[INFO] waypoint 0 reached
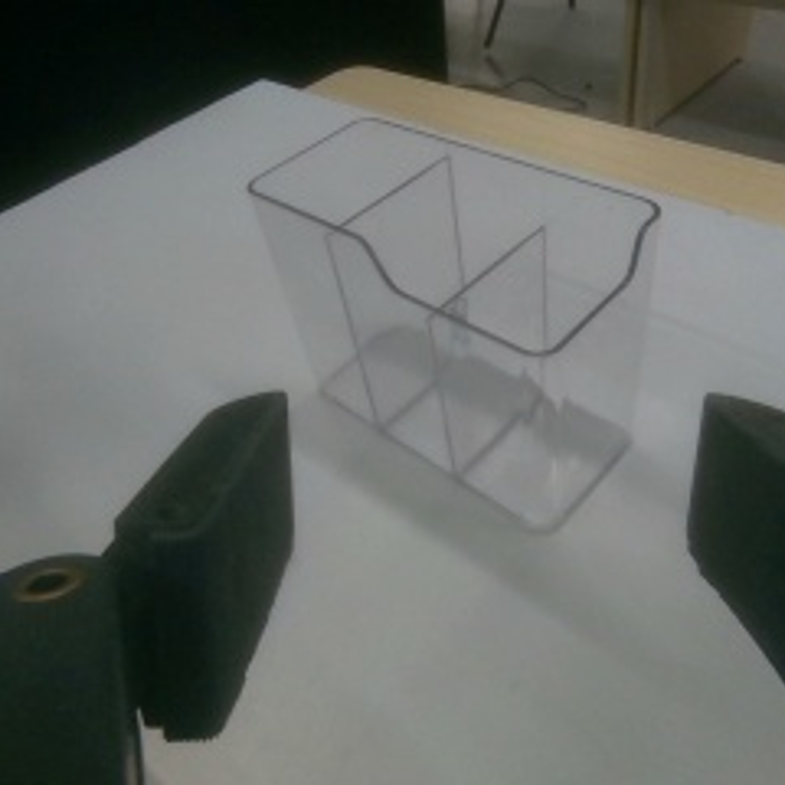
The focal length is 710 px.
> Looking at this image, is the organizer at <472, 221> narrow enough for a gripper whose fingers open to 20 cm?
yes
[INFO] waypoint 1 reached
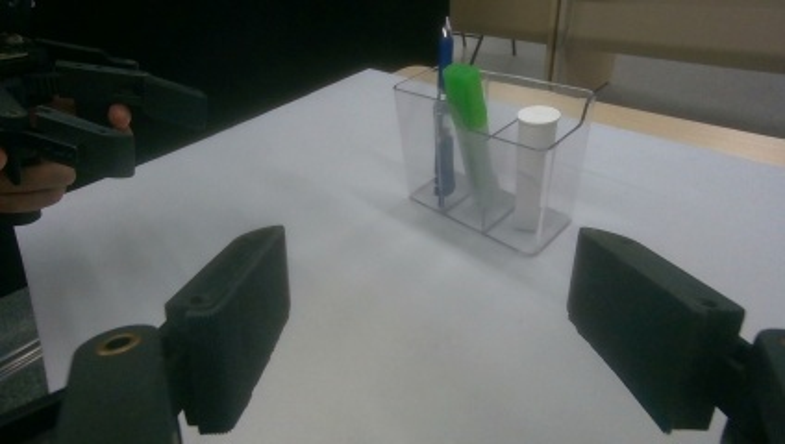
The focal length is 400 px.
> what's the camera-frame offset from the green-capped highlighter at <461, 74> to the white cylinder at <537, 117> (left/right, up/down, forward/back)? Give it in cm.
right 4.8 cm; down 2.7 cm; forward 0.1 cm
